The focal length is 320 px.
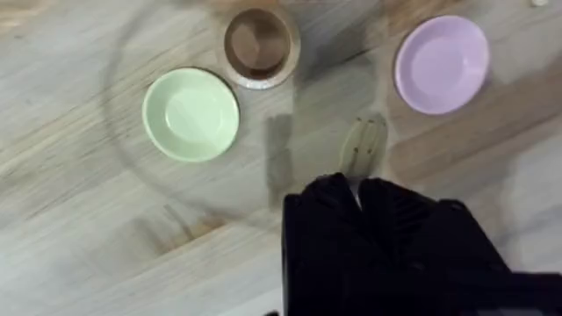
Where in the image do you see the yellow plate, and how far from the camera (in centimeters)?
(190,115), 27.6 centimeters

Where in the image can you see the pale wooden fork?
[362,146]

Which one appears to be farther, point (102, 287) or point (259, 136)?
point (102, 287)

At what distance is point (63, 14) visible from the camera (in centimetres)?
24.9

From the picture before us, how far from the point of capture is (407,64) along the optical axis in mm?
269

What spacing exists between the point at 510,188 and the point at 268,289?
0.268 m

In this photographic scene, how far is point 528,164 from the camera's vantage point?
313mm

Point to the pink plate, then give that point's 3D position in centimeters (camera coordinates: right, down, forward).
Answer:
(441, 63), at (13.9, -8.3, 27.2)

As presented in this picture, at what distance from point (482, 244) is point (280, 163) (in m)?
0.189

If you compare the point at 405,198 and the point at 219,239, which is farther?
the point at 219,239

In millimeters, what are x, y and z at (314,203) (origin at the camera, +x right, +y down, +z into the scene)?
(19, 22, 166)

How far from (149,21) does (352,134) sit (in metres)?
0.186

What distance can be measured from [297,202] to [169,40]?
179 millimetres

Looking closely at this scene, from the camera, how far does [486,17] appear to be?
26.7 cm

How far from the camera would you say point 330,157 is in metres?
0.299

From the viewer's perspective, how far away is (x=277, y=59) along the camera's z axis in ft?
0.844

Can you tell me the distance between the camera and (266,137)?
29.0 cm

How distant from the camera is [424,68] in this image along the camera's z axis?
0.273 m

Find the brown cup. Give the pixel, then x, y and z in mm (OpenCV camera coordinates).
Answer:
(256, 46), at (-17, -92, 254)

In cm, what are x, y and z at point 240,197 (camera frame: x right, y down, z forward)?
(-3.7, 3.4, 30.6)

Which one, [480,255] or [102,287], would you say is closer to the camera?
[480,255]
